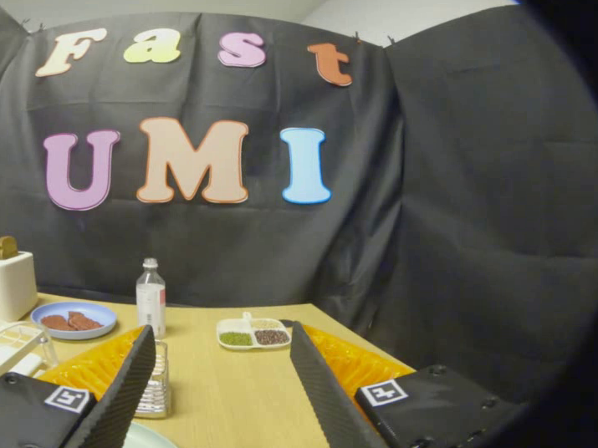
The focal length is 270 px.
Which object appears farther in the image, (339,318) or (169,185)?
(339,318)

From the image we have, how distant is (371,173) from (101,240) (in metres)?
0.987

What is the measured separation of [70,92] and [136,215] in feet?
2.139

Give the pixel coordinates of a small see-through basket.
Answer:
(158, 387)

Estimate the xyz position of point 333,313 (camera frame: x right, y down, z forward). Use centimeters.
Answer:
(13.2, 34.8, 89.5)

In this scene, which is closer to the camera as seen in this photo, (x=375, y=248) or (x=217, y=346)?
(x=217, y=346)

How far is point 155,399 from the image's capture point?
8.97 inches

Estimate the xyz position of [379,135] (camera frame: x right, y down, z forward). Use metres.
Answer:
(0.331, -0.381, 0.991)

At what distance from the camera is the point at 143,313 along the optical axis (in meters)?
0.442

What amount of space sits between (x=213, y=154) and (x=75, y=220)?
540mm

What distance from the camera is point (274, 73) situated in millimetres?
952

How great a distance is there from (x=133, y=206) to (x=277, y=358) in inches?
26.50

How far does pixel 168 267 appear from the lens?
78.9cm

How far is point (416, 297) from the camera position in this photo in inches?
35.53

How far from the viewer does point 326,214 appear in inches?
36.22

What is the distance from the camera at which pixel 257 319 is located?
0.615 meters

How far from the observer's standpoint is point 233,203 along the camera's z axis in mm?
859
